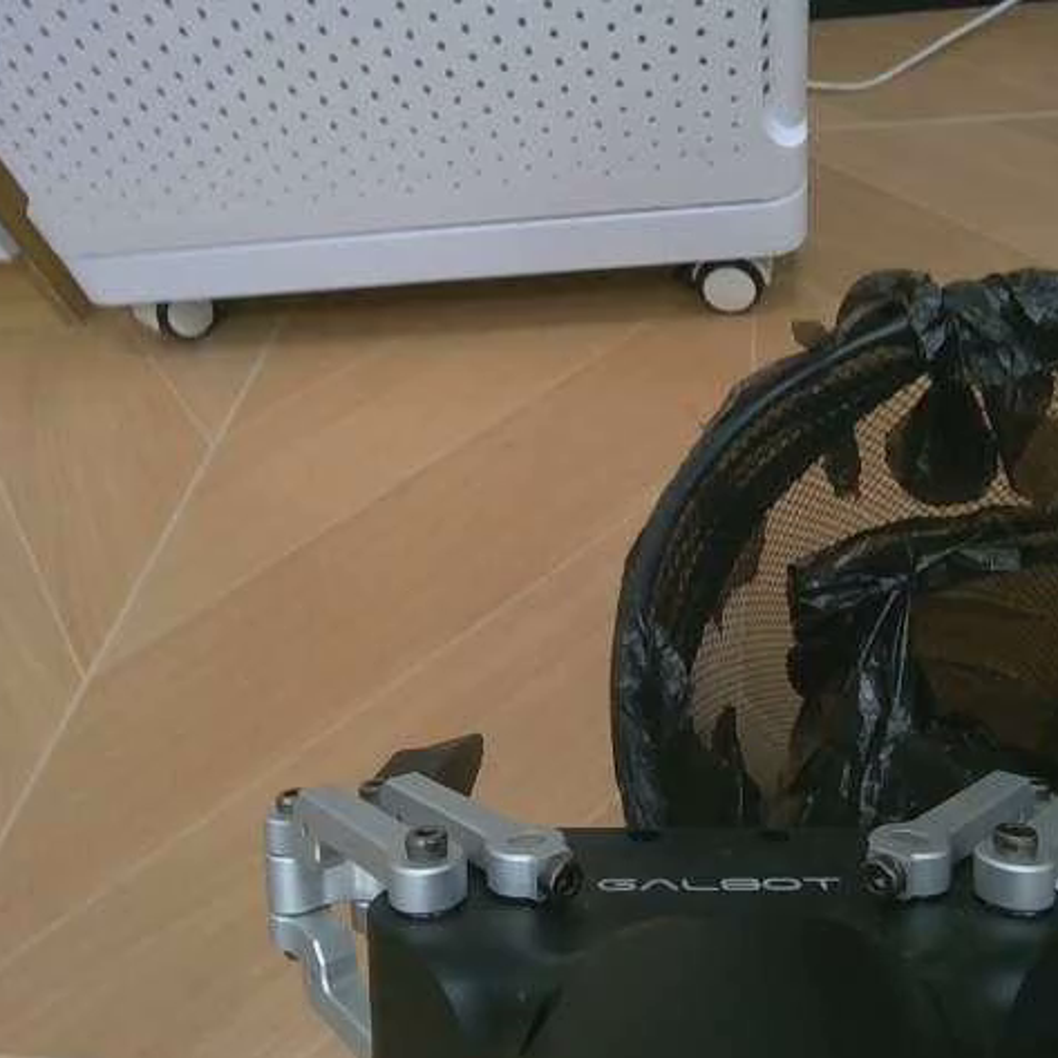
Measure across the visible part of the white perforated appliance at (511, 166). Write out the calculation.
Actual span: about 55.1 cm
Opposite edges: (10, 166), (806, 166)
Span in pixels = 806 - 10 = 796 px
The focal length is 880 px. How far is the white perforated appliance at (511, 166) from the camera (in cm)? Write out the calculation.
Depth = focal length * actual span / span in pixels = 880 * 55.1 / 796 = 60.9 cm
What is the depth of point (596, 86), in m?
0.536
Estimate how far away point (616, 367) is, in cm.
65.8
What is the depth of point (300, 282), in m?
0.669
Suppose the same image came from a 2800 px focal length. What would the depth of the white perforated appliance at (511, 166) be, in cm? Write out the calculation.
Depth = focal length * actual span / span in pixels = 2800 * 55.1 / 796 = 193.8 cm
